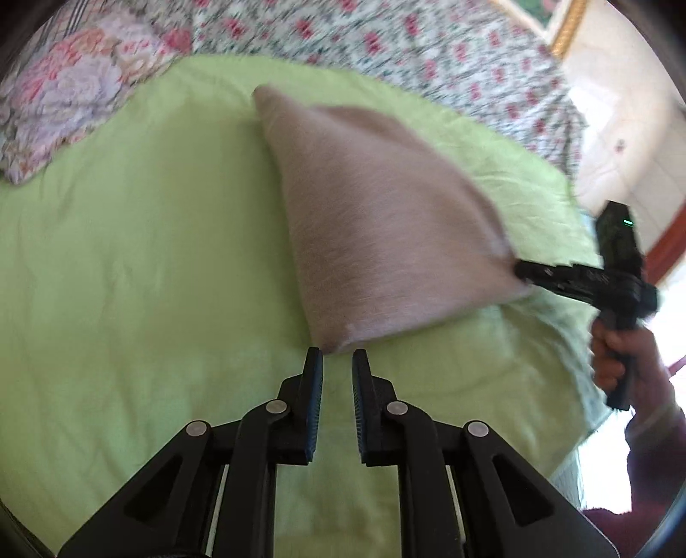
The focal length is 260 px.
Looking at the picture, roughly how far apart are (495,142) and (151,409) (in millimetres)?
789

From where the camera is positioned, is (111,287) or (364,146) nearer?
(111,287)

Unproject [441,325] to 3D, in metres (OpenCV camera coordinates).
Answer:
(0.083, 0.030, 0.199)

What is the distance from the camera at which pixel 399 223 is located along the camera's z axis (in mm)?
172

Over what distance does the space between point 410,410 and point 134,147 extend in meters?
0.366

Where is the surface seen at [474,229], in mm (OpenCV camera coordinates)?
(116, -49, 200)

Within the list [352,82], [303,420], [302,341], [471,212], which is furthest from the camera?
[352,82]

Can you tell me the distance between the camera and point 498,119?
0.523 metres

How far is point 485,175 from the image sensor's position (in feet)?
1.308

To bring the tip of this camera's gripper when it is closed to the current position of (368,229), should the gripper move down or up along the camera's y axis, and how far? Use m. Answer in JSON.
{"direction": "up", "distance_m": 0.071}

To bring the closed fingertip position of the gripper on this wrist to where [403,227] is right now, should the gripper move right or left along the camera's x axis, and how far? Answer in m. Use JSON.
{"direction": "right", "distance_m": 0.044}

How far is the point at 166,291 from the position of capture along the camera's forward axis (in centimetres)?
14.5

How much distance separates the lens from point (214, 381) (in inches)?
4.97

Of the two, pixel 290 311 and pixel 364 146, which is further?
pixel 364 146

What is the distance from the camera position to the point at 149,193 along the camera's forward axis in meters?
0.186

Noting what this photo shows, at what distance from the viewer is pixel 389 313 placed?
15.2 cm

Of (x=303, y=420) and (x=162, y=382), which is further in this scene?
(x=162, y=382)

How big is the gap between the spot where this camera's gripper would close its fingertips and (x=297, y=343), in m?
0.033

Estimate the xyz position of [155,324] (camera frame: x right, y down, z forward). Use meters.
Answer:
(-0.111, 0.023, 0.131)

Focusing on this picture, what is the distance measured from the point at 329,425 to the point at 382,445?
77 mm

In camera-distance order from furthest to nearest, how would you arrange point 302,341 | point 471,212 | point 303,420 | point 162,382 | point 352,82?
point 352,82
point 471,212
point 302,341
point 162,382
point 303,420

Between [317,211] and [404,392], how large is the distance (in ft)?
0.424

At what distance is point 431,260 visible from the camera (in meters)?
0.171

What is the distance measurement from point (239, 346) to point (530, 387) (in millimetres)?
250

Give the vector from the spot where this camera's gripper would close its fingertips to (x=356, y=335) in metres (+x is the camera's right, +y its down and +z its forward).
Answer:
(0.010, -0.008, 0.013)

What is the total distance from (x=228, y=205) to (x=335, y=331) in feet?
0.461

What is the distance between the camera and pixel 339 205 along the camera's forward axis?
0.165 m
